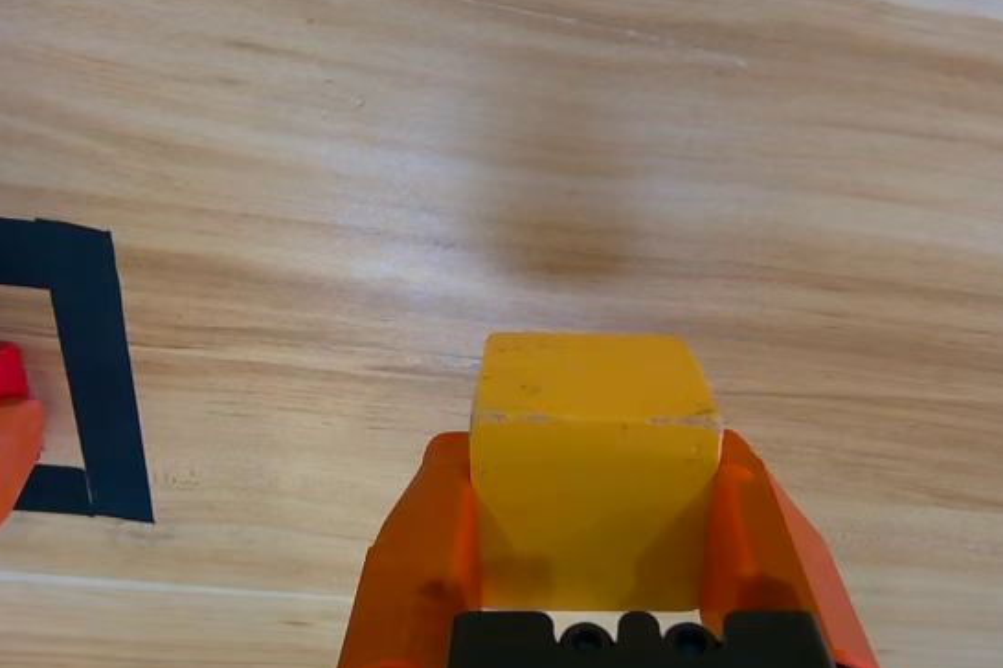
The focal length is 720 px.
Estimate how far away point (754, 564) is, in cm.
10.5
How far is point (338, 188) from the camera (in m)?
0.20
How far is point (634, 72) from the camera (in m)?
0.19
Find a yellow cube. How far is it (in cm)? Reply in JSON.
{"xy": [596, 428], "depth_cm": 12.0}
